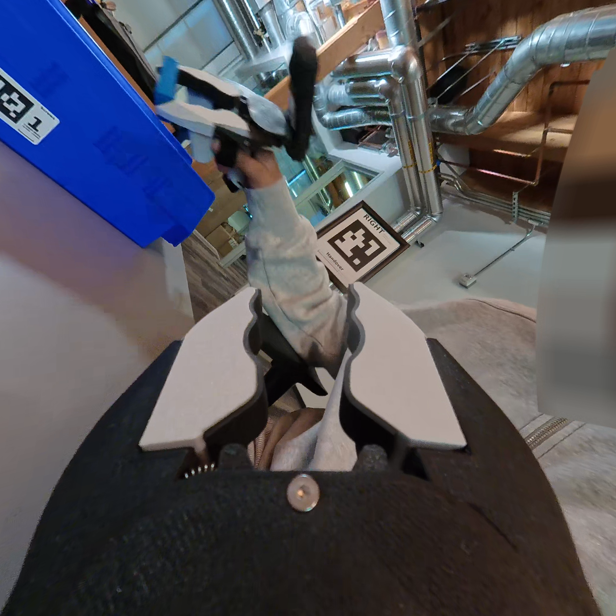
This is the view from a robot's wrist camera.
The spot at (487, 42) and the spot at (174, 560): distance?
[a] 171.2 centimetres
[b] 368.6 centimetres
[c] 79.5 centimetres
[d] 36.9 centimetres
b

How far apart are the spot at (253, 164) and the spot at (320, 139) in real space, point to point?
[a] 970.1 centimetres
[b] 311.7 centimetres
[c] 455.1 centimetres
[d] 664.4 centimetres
c

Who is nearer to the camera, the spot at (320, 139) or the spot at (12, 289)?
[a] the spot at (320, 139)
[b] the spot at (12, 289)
b

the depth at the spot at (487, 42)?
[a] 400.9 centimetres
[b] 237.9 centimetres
b

